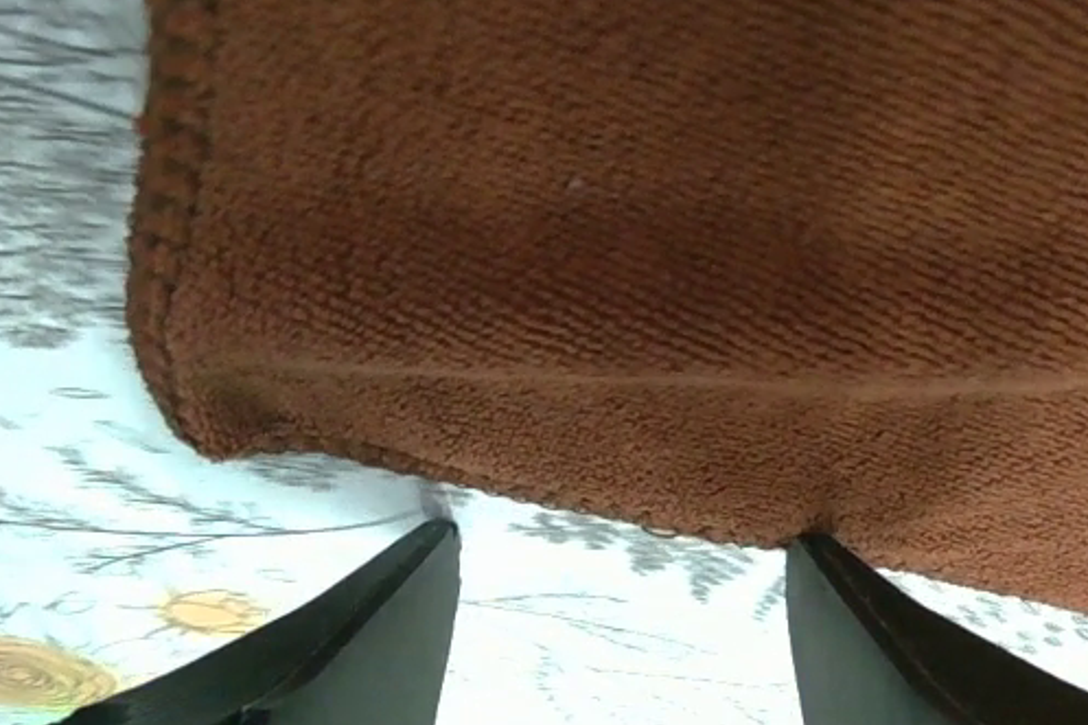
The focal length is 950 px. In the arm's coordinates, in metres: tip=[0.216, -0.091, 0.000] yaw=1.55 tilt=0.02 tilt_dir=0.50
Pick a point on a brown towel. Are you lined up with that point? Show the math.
Brown towel: at (962, 222)
Where the gripper would land: (618, 537)
Offset right in the picture ≈ 0.036 m
Offset up in the picture ≈ 0.068 m
Picture right, in the arm's axes = (cos(yaw), sin(yaw)) = (cos(1.55), sin(1.55)) = (0.021, 1.000)
Picture up, in the arm's axes = (-sin(yaw), cos(yaw)) = (-1.000, 0.021)
Move = offset right · picture right + offset up · picture up = 0.036 · (0.021, 1.000) + 0.068 · (-1.000, 0.021) = (-0.067, 0.037) m
Target = tip + move = (0.216, -0.091) + (-0.067, 0.037) = (0.149, -0.054) m
Distance to move = √((-0.067)² + 0.037²) = 0.077 m
Lined up (within 0.02 m)? 0.077 ≥ 0.02, so no
